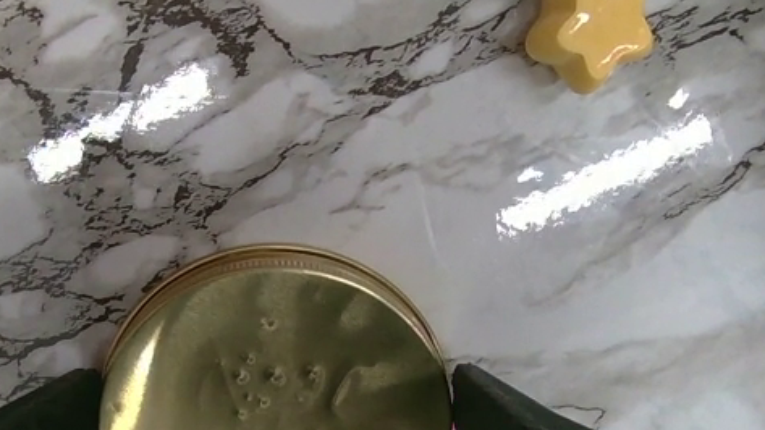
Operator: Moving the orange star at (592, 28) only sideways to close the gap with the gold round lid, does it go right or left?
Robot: Left.
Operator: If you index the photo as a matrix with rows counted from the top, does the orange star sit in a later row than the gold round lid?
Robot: No.
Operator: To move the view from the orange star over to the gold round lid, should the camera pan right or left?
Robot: Left.
